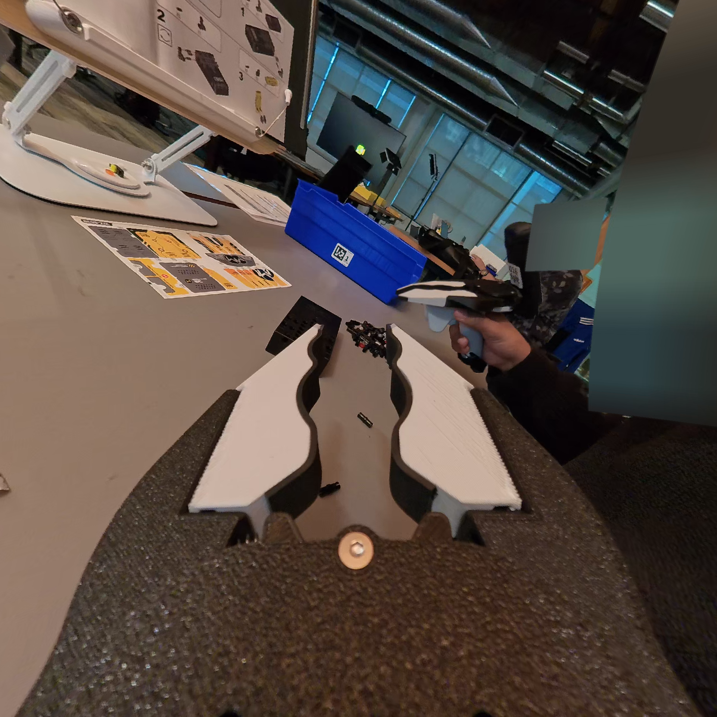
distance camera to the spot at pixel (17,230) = 23 centimetres
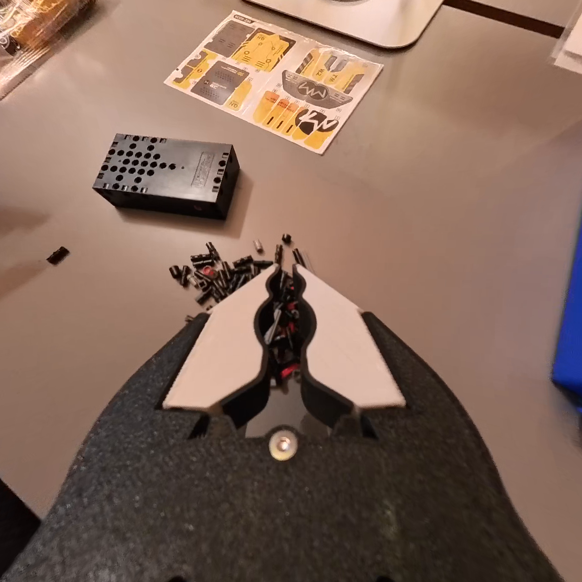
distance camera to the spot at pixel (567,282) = 18 centimetres
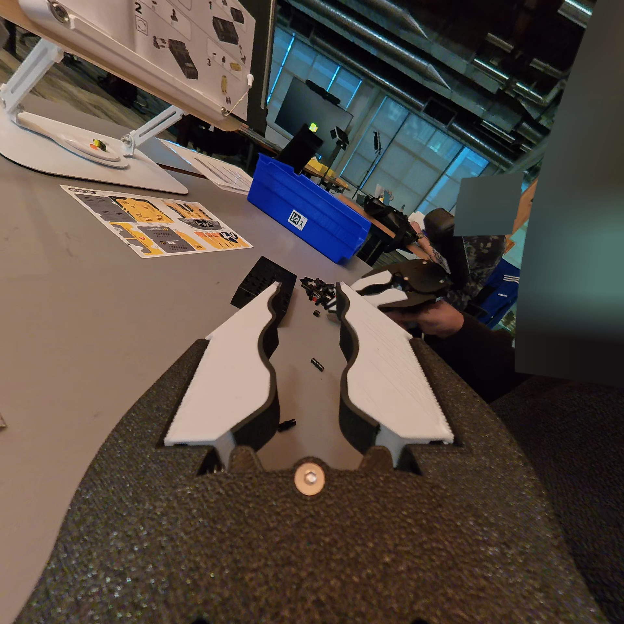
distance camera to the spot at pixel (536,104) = 343 centimetres
